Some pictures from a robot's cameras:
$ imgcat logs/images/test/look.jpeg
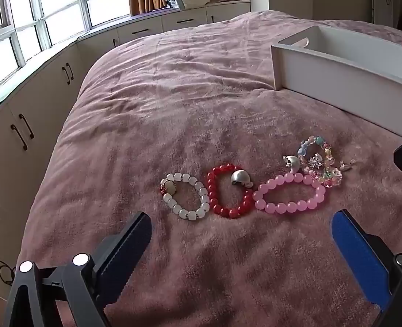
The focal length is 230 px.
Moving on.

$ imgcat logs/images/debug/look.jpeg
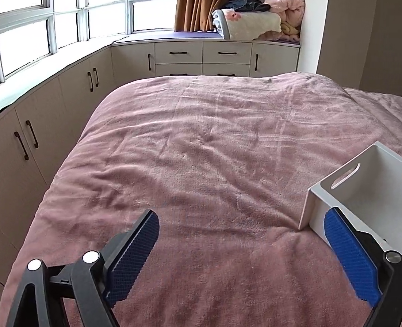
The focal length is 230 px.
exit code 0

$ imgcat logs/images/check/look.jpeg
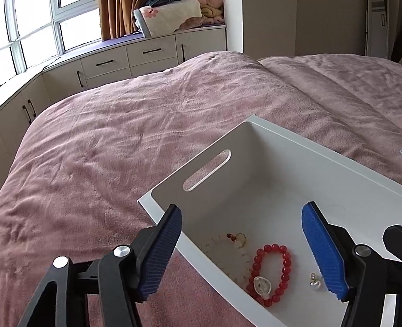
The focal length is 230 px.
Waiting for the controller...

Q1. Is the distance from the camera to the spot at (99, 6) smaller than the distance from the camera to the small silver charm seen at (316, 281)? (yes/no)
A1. no

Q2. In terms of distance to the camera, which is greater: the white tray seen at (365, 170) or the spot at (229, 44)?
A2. spot at (229, 44)

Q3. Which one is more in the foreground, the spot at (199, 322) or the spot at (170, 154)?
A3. spot at (199, 322)

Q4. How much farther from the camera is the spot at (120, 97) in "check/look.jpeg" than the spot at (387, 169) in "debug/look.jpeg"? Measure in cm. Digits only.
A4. 32.8

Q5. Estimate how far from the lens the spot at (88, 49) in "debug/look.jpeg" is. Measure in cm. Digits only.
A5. 129.1

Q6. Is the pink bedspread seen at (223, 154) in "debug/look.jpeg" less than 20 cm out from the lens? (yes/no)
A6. no

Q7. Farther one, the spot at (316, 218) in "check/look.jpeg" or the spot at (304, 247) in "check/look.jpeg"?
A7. spot at (304, 247) in "check/look.jpeg"

